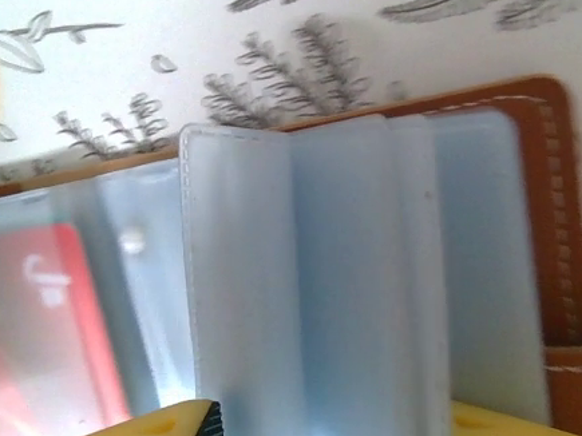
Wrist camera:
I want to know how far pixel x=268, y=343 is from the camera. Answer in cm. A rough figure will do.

Roughly 8 cm.

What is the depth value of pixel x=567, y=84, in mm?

About 81 mm from the camera.

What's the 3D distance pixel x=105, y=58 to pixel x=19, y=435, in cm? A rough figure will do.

Approximately 8 cm.

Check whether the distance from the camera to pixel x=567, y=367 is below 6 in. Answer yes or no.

yes

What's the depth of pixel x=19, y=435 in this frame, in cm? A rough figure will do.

Maybe 11 cm.

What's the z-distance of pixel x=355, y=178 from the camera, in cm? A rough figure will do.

8 cm, roughly.

